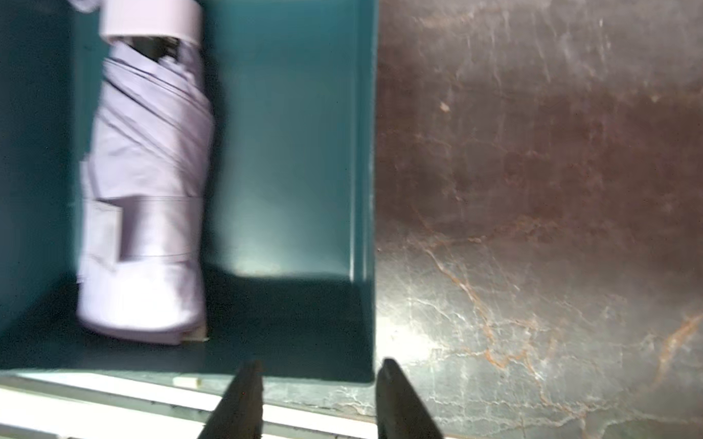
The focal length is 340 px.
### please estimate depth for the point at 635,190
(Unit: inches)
approx. 9.0 inches

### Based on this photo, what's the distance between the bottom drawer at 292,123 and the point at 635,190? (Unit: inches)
approx. 8.4 inches

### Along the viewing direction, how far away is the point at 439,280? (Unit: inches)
approx. 8.8 inches

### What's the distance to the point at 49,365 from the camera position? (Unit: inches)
approx. 5.8 inches

